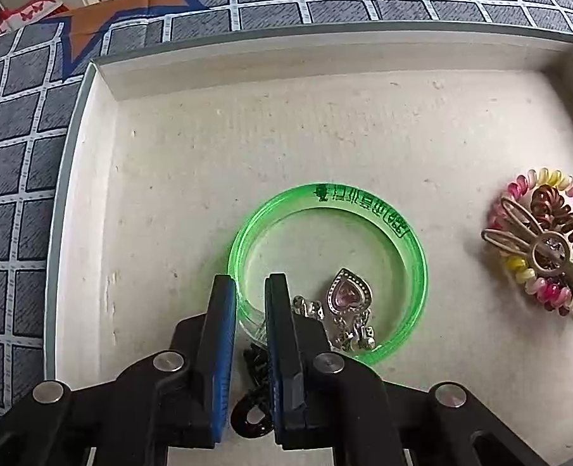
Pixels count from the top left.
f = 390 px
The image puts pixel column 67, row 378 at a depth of 12.7 cm.
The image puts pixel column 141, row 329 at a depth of 15.5 cm.
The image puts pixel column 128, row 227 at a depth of 17.0 cm.
